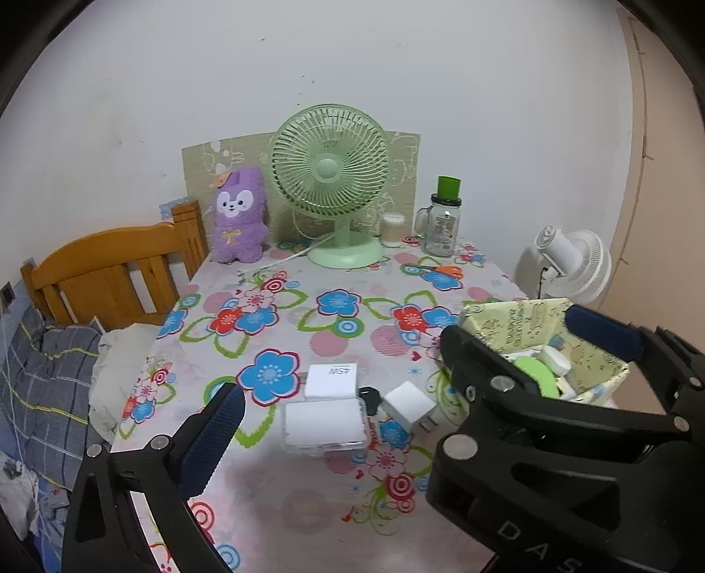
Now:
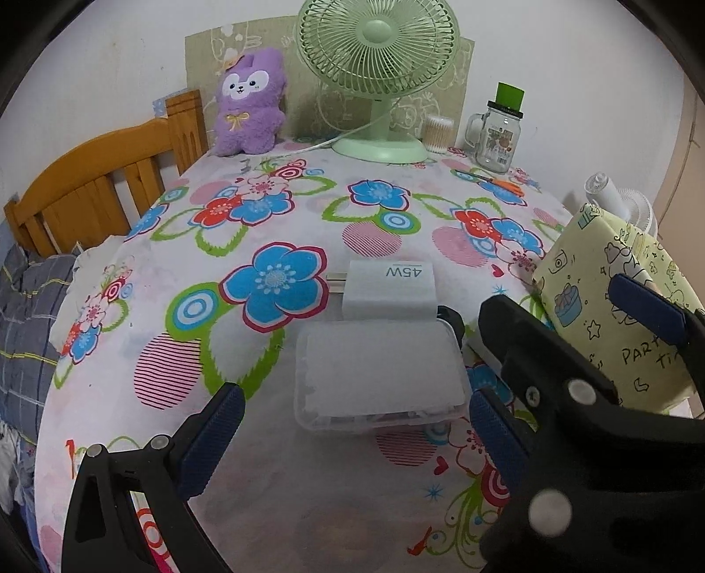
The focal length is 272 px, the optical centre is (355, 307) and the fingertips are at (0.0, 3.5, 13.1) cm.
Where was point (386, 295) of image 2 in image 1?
[329, 385]
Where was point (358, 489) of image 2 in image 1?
[314, 484]
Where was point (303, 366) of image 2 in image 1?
[284, 423]
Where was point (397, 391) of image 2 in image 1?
[330, 434]
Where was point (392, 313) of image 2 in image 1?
[331, 395]
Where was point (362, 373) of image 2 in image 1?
[313, 426]
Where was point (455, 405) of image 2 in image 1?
[362, 441]
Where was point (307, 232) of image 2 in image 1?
[287, 340]
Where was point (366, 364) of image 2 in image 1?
[315, 421]
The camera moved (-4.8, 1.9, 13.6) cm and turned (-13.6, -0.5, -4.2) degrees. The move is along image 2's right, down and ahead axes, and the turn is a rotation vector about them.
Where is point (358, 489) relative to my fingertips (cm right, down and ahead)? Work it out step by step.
Match in image 1: (314, 484)
Lens distortion: too large to triangulate
Depth by eye: about 11.1 cm
Right of the camera: about 0.1 cm
Down from the camera: about 8.8 cm
From the fingertips = (right, down, depth) - fingertips = (0.1, 8.8, 11.1) - (0.0, 3.5, 13.1) = (0.1, 5.3, -2.0) cm
Between the fingers? no
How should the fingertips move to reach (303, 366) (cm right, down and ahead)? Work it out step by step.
Match in image 1: (284, 423)
Lens distortion: too large to triangulate
Depth by eye: about 12.4 cm
Right of the camera: about -2.5 cm
Down from the camera: about 2.8 cm
From the fingertips = (right, down, depth) - fingertips = (-2.5, 2.8, 12.4) - (0.0, 3.5, 13.1) = (-2.5, -0.7, -0.7) cm
Between the fingers? maybe
